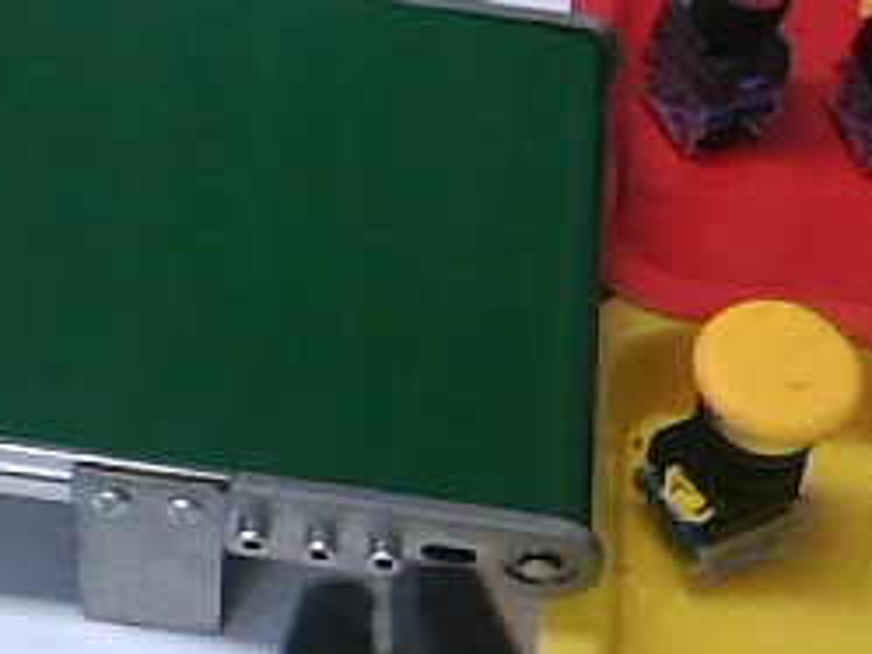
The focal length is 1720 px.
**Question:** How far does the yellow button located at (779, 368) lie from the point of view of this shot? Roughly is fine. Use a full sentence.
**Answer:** From where the picture was taken, the yellow button located at (779, 368) is about 38 cm away.

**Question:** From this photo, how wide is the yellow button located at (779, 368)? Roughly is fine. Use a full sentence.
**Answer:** The span of the yellow button located at (779, 368) from edge to edge is 4 cm.

